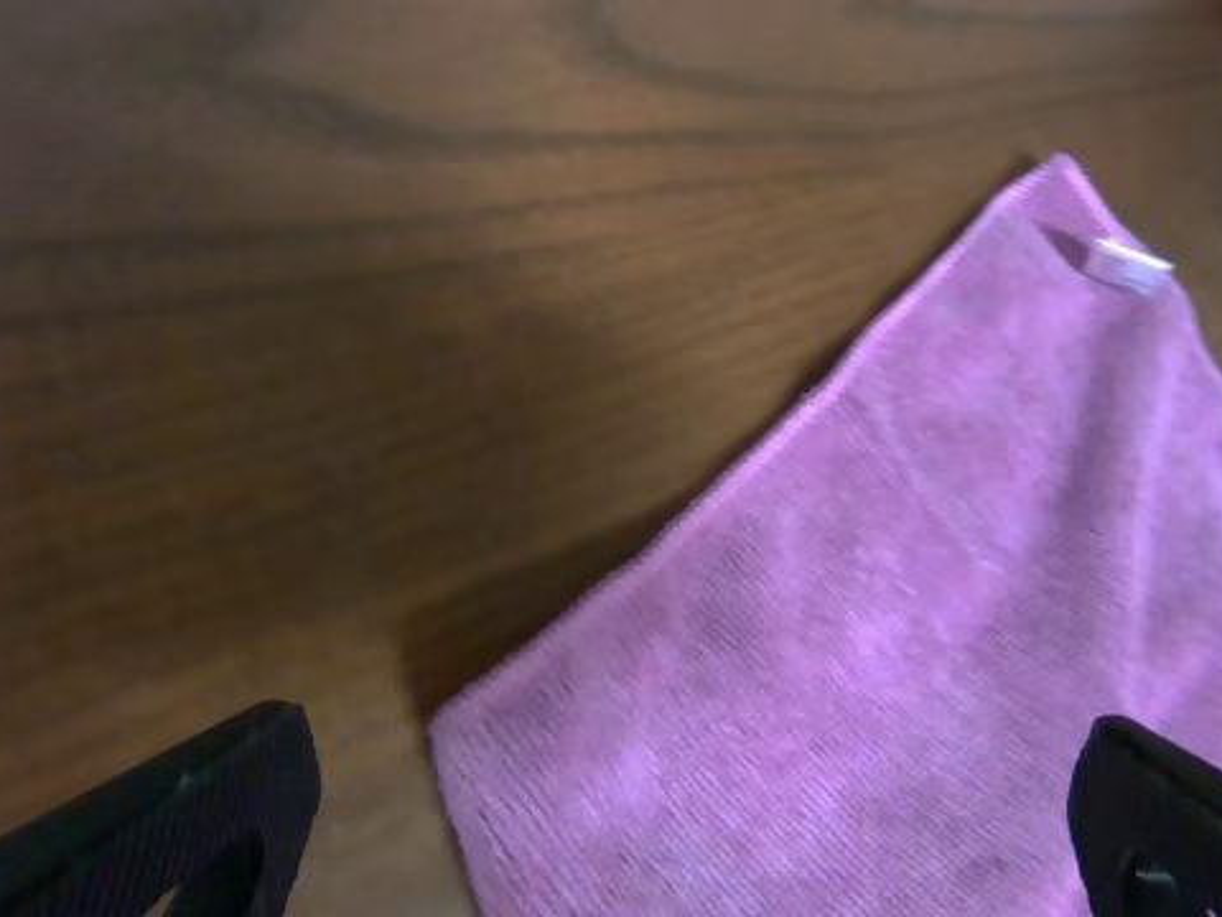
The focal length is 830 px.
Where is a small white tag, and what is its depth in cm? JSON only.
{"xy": [1121, 266], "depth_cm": 25.7}
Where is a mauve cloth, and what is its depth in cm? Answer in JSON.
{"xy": [1014, 548], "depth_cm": 22.1}
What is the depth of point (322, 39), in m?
0.179
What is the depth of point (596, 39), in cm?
21.1
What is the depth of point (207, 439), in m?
0.151
